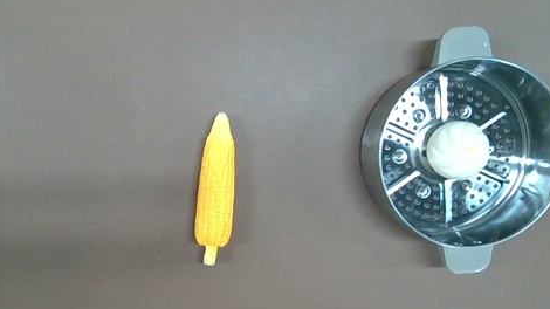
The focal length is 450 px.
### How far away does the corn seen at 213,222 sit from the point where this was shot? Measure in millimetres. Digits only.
598

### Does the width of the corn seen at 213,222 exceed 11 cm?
no

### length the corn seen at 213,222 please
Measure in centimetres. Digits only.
20.8

